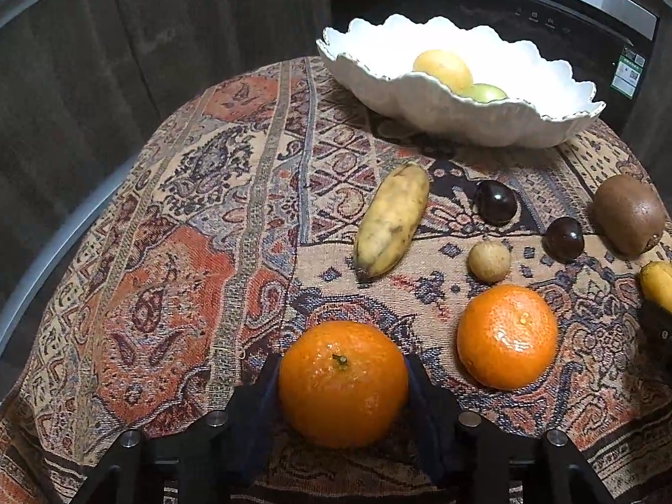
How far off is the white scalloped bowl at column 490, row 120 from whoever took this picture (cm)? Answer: Approximately 16.4 cm.
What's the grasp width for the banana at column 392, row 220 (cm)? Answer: Approximately 2.8 cm.
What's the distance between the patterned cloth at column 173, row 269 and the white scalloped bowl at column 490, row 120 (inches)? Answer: Approximately 8.9 in.
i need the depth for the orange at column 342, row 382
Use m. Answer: Approximately 0.088 m.
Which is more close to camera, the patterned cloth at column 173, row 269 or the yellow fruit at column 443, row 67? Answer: The patterned cloth.
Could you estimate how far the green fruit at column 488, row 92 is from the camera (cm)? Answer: Approximately 18.8 cm.
